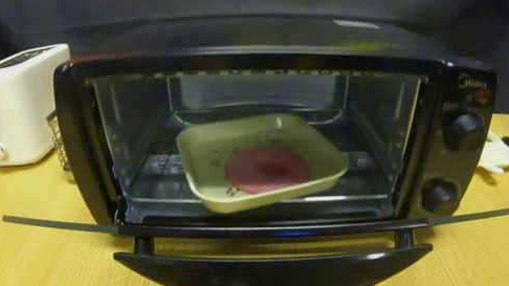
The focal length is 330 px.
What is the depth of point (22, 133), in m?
0.351
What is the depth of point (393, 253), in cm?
11.8
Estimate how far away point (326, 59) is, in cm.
20.6
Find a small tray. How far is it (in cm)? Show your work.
Position in the image: (209, 141)
Endpoints: (187, 175), (329, 141)
Size in the image = √((329 - 187)² + (175 - 141)²) = 146 px
Real size ≈ 14.0 cm
Depth = focal length · real size / size in the image = 330 · 14.0 / 146 = 31.6 cm
